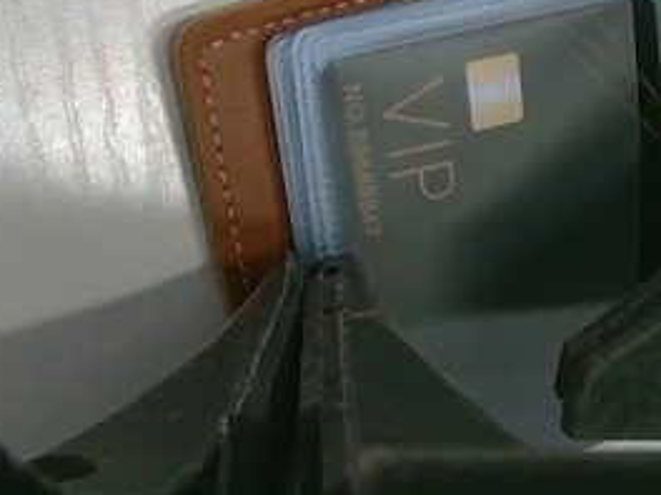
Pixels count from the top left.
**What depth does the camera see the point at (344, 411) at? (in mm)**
87 millimetres

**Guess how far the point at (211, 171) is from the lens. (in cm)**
14 centimetres

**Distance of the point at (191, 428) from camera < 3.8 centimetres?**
No

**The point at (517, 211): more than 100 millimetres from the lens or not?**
Yes

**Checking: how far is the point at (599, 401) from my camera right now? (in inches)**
5 inches

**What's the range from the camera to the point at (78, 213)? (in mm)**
133 millimetres

